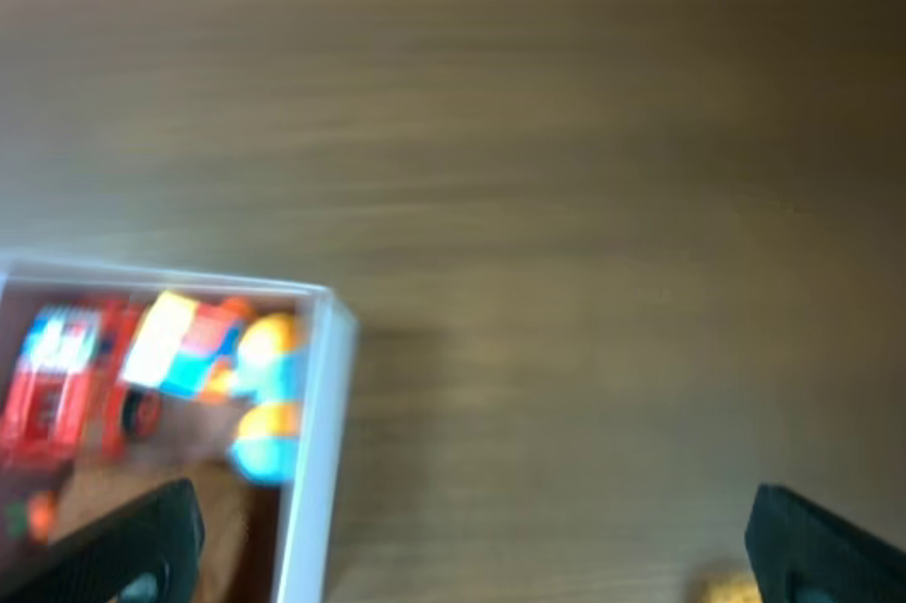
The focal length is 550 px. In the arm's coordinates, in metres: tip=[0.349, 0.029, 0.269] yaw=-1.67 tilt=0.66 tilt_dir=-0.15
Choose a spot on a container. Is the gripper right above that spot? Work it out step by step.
Container: pixel (28, 281)
Spot straight below the gripper: (464, 453)
Error right in the picture ≈ -0.269 m
Error up in the picture ≈ 0.101 m
Picture right, in the arm's axes = (cos(yaw), sin(yaw)) = (cos(-1.67), sin(-1.67)) = (-0.099, -0.995)
Picture up, in the arm's axes = (-sin(yaw), cos(yaw)) = (0.995, -0.099)
Move = error right × picture right + error up × picture up = -0.269 × (-0.099, -0.995) + 0.101 × (0.995, -0.099) = (0.127, 0.258) m
New position = tip + move = (0.349, 0.029) + (0.127, 0.258) = (0.476, 0.287) m
Length of the move = √(0.127² + 0.258²) = 0.288 m
Lined up (within 0.02 m)? 0.288 ≥ 0.02, so no
